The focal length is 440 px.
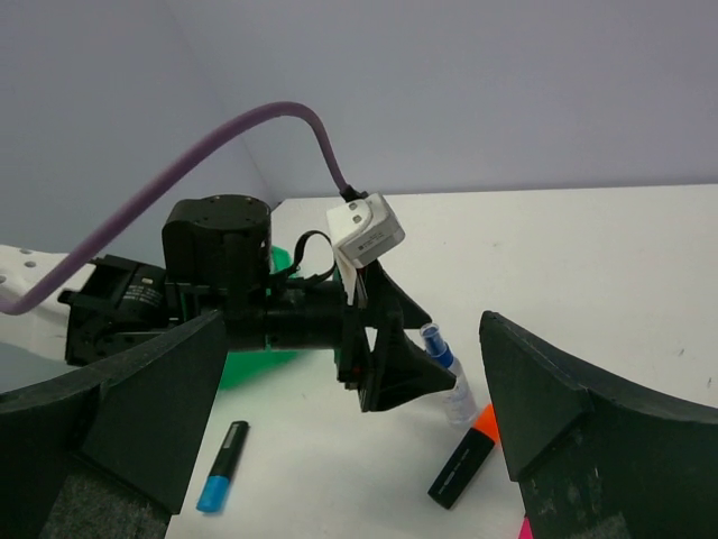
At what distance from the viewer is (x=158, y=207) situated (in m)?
0.87

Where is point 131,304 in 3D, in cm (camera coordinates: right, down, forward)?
(-16.1, 2.6, 29.8)

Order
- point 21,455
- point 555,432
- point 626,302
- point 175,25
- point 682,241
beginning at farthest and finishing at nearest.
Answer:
point 175,25 > point 682,241 > point 626,302 > point 555,432 > point 21,455

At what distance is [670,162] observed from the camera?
1.943 ft

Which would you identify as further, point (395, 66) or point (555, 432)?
point (395, 66)

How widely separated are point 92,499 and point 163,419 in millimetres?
26

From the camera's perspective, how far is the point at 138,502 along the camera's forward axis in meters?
0.09

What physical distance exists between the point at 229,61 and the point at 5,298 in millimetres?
742

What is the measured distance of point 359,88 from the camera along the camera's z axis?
0.76 meters

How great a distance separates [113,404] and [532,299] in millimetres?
511

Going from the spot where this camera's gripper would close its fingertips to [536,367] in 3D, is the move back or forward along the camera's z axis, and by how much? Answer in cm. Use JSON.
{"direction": "back", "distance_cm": 5.0}

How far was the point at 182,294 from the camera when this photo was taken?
29.7 cm

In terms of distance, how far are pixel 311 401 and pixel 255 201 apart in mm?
305

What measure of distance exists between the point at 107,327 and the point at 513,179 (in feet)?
2.08

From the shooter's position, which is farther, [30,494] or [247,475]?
[247,475]

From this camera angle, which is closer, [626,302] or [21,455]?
[21,455]

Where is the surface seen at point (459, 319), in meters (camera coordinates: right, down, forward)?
(0.113, 0.066, 0.550)

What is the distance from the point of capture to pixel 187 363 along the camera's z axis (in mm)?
118

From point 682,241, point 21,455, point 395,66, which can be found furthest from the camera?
point 395,66

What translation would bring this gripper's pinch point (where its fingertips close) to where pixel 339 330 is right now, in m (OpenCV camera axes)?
(-0.016, 0.029, 0.180)

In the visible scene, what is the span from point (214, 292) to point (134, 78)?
2.352ft

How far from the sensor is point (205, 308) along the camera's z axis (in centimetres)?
30.2

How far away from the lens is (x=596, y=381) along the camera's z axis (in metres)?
0.09

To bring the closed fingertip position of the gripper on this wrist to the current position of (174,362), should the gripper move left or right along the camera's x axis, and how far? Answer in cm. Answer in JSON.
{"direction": "left", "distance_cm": 4.3}

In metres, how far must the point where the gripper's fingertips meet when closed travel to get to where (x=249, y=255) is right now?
0.16

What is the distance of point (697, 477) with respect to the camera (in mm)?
53

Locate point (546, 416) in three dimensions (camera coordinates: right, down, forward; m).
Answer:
(0.038, 0.032, 0.093)
